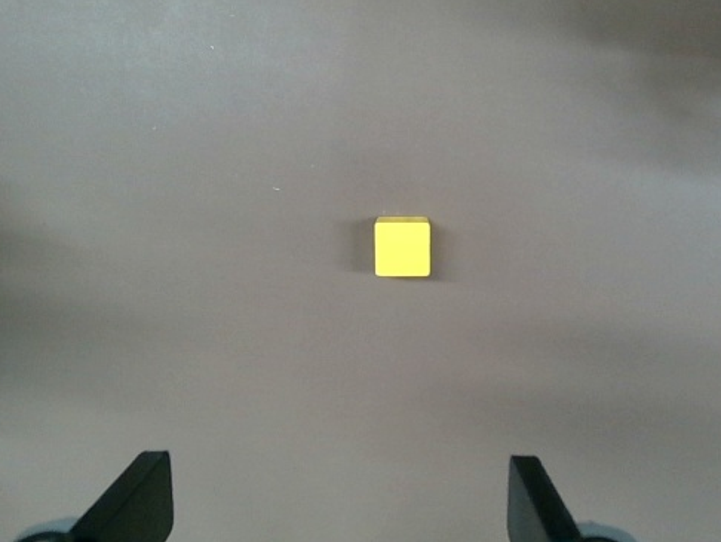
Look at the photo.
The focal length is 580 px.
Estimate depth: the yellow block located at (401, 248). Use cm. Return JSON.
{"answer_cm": 52.1}
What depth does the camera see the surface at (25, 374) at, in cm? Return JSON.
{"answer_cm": 63.0}
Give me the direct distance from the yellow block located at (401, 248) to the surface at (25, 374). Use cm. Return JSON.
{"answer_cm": 43.2}
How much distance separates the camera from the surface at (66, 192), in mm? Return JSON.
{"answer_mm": 585}
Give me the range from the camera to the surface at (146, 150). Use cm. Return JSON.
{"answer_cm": 57.0}
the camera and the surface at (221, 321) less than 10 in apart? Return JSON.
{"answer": false}
